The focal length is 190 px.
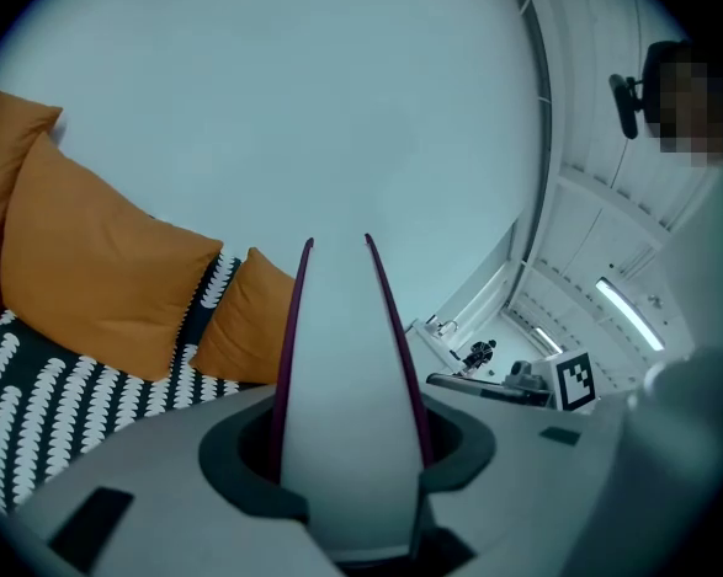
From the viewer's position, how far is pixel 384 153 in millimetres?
537

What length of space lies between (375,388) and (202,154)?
559mm

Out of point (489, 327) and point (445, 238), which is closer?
point (445, 238)

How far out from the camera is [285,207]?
483mm

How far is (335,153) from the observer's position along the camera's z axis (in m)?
0.46

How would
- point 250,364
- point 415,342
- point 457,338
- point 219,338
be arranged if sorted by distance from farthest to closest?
point 457,338 → point 415,342 → point 250,364 → point 219,338

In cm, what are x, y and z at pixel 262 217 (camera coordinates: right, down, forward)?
(-27.7, -20.5, 46.4)

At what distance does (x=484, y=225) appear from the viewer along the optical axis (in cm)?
120.4

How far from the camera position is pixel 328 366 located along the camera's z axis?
3.24 inches

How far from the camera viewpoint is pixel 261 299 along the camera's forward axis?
41.1 cm

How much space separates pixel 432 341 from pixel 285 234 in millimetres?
1294

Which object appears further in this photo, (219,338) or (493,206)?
(493,206)

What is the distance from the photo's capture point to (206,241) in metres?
0.30

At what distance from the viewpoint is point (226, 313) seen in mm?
386

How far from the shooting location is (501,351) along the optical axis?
461.7 centimetres

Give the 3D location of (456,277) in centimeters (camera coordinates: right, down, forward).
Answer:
(78.2, -9.2, 144.7)

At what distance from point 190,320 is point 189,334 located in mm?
50

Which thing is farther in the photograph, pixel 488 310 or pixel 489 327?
pixel 489 327

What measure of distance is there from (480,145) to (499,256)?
2190 millimetres

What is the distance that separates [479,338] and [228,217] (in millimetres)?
6250

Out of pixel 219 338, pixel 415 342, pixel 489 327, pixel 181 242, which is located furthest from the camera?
pixel 489 327

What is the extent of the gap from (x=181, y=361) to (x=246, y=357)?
199 millimetres

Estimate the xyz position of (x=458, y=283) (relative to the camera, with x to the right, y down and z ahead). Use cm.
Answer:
(87.1, -4.6, 156.8)
